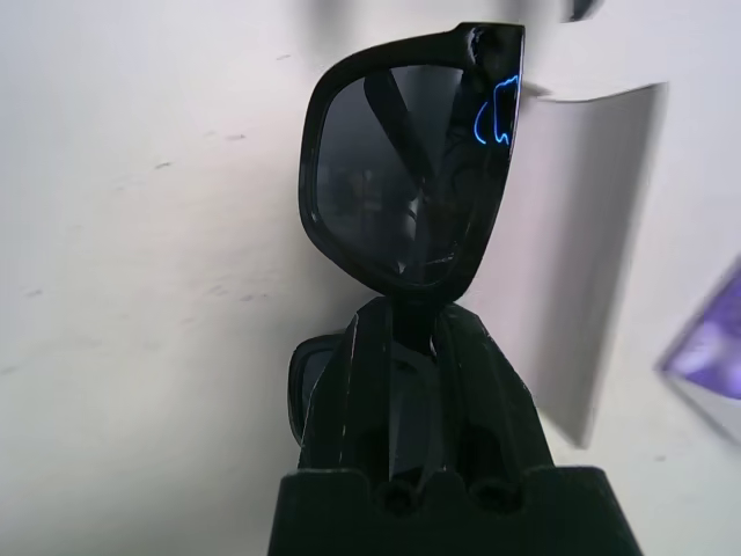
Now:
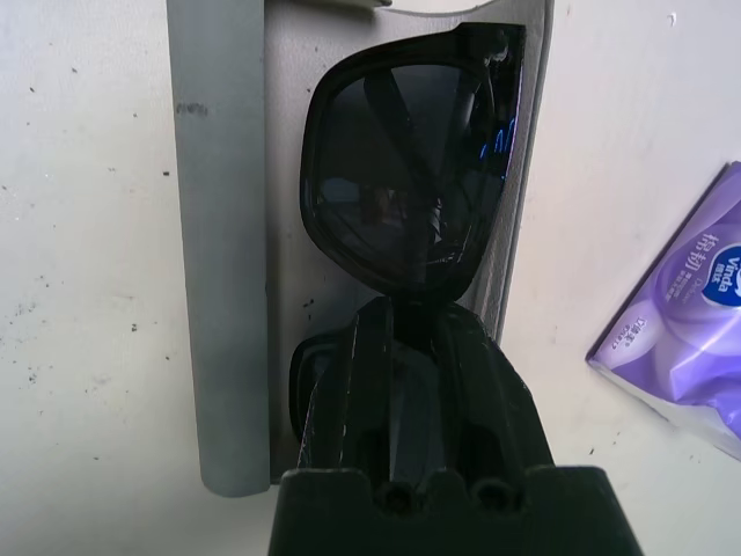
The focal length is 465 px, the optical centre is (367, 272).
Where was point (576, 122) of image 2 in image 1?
[661, 178]
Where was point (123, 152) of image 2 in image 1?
hidden
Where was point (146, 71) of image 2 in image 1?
hidden
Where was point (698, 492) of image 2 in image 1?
out of view
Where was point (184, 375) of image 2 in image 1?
hidden
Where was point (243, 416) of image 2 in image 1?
hidden
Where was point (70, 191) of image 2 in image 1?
hidden
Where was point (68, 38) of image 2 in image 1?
hidden
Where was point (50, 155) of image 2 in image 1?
hidden
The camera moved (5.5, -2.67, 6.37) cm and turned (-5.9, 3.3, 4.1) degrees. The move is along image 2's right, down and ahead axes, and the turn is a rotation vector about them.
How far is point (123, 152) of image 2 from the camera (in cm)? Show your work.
Same point in image 1: hidden, so can't triangulate
Estimated depth ≈ 13.2 cm
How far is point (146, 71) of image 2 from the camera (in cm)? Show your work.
Same point in image 1: hidden, so can't triangulate
Estimated depth ≈ 12.8 cm
